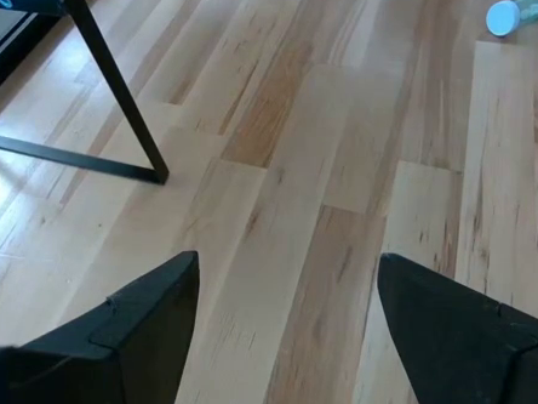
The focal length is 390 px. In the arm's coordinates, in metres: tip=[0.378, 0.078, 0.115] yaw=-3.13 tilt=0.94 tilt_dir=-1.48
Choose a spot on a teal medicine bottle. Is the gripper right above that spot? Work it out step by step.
Teal medicine bottle: pixel (515, 12)
Going straight down, the gripper lands at: (305, 363)
Gap right in the image ≈ 0.186 m
Gap up in the image ≈ 0.259 m
Image right, in the arm's axes = (cos(yaw), sin(yaw)) = (cos(-3.13), sin(-3.13)) = (-1.000, -0.012)
Image up, in the arm's axes = (-sin(yaw), cos(yaw)) = (0.012, -1.000)
Move = gap right · image right + gap up · image up = 0.186 · (-1.000, -0.012) + 0.259 · (0.012, -1.000) = (-0.183, -0.261) m
New position = tip + move = (0.378, 0.078) + (-0.183, -0.261) = (0.195, -0.183) m
Distance to move = √((-0.183)² + (-0.261)²) = 0.319 m
Lined up (within 0.02 m)? 0.319 ≥ 0.02, so no
